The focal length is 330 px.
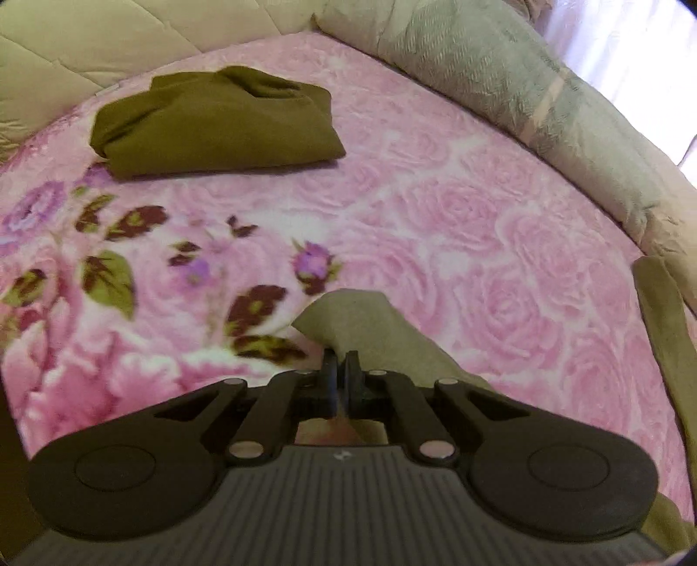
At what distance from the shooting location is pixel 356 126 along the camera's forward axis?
15.52 inches

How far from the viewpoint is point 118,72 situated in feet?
1.306

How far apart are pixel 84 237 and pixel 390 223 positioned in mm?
291

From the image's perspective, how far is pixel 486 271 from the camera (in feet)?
0.943

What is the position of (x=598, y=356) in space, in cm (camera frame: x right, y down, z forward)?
(26.5, 7.9, 25.4)

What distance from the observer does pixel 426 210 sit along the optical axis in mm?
320

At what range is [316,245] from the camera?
0.886 ft

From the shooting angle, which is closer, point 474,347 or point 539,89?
point 474,347

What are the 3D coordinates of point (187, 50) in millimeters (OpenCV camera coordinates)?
(-310, -460, 475)

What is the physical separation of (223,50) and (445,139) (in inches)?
19.16

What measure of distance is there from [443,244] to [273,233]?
15.6 centimetres

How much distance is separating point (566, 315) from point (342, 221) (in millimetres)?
247

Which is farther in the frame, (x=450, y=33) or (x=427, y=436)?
(x=450, y=33)

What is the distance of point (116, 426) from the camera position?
0.059 metres

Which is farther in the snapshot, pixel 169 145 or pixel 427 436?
pixel 169 145

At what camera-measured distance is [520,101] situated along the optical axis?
0.423 meters

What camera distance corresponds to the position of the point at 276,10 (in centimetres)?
54.1
